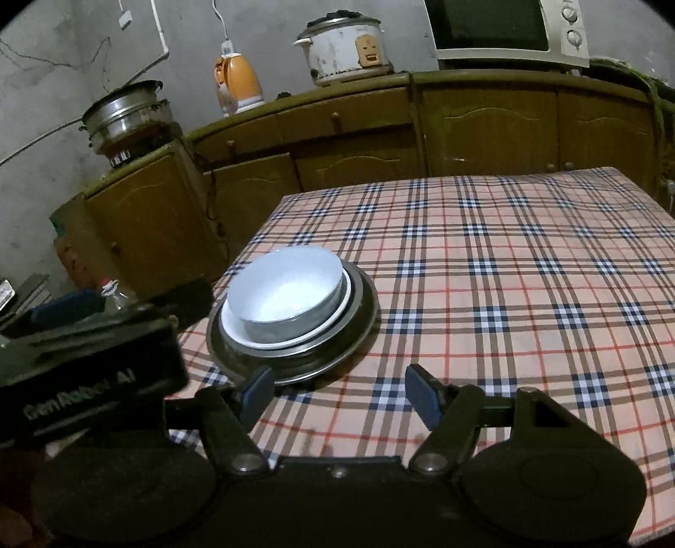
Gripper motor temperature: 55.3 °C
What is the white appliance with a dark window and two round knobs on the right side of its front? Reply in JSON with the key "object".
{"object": "microwave oven"}
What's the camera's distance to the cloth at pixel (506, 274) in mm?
The cloth at pixel (506, 274) sits about 366 mm away.
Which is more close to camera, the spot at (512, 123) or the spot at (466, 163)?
The spot at (512, 123), by the look of it.
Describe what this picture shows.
A black two-fingered gripper is held in front of a checked tablecloth with a white bowl stacked on plates, while wooden cabinets with kitchen appliances on top line the grey wall behind.
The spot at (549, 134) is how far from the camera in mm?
It's about 591 mm away.
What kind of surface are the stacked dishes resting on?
They are resting on a table covered with a plaid cloth.
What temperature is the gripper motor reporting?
55.3 °C
